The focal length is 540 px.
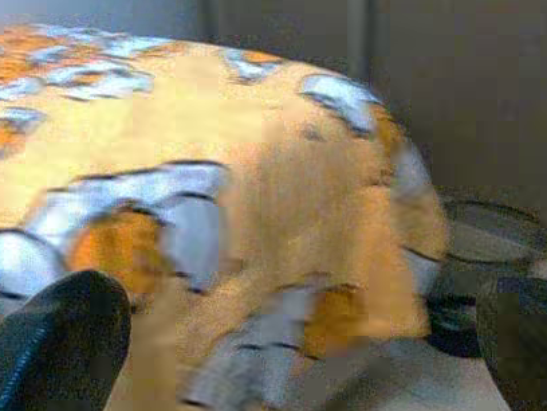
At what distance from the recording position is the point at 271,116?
712mm

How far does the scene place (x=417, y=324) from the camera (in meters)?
0.827

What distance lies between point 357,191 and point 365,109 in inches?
4.76

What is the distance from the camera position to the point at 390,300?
0.819 meters

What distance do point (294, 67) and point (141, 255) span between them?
42.7 centimetres

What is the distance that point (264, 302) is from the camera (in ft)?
2.193

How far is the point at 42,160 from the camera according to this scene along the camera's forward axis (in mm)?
569

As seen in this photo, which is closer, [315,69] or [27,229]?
[27,229]

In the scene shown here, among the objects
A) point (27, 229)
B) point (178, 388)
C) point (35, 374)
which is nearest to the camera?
point (35, 374)

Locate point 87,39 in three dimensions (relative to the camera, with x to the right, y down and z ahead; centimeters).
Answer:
(-37.4, -33.0, 110.8)

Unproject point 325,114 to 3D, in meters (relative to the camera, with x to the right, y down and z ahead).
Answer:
(0.070, -0.122, 0.754)

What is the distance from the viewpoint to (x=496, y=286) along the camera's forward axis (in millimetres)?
98

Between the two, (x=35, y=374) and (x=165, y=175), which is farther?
(x=165, y=175)

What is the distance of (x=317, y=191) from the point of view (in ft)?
2.384

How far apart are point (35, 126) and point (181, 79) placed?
0.229m

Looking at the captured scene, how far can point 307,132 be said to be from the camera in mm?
722

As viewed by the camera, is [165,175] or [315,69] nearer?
[165,175]

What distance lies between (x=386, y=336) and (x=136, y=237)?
17.81 inches

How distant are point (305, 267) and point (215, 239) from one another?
16.5 cm

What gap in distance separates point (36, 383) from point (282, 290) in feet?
2.088

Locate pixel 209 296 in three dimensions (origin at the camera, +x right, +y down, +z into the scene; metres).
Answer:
(-0.072, 0.103, 0.605)

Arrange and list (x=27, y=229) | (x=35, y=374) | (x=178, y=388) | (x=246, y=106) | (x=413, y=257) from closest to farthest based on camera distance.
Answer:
1. (x=35, y=374)
2. (x=27, y=229)
3. (x=178, y=388)
4. (x=246, y=106)
5. (x=413, y=257)

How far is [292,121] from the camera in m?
0.718
